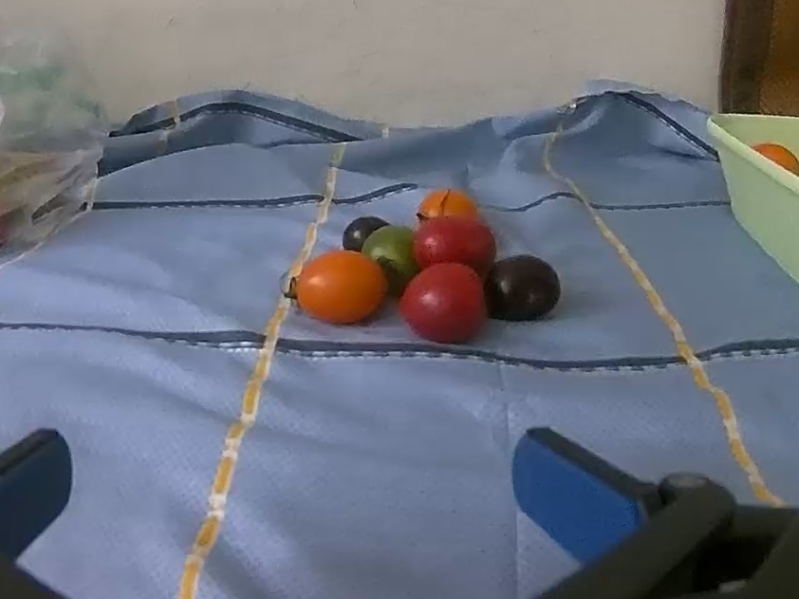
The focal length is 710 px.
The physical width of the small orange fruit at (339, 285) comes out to 3.2 cm.
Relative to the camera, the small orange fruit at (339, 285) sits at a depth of 26.1 cm.
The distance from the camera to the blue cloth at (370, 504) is 18.2 cm.
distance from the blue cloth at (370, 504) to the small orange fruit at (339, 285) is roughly 9.8 cm
